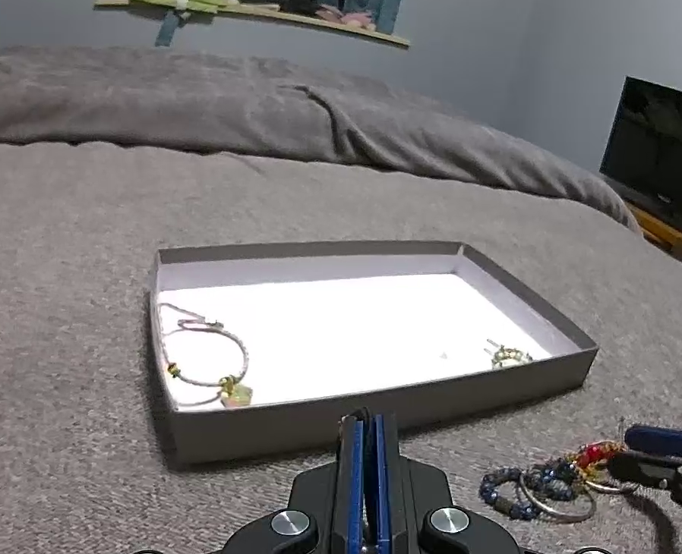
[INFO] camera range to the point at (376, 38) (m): 2.231
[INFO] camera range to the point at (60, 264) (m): 0.355
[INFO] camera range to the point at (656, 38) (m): 1.529
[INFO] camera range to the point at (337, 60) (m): 2.243
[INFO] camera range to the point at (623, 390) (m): 0.312
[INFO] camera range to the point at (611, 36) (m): 1.769
